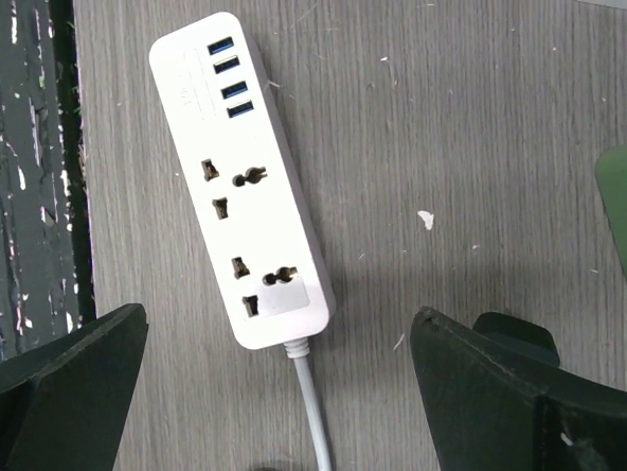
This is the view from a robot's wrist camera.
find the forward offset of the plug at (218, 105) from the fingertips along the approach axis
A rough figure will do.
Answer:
About 11 centimetres, forward only.
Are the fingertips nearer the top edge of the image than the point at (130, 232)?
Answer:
No.
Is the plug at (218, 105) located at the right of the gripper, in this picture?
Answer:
No.
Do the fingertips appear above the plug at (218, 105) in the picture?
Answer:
No.
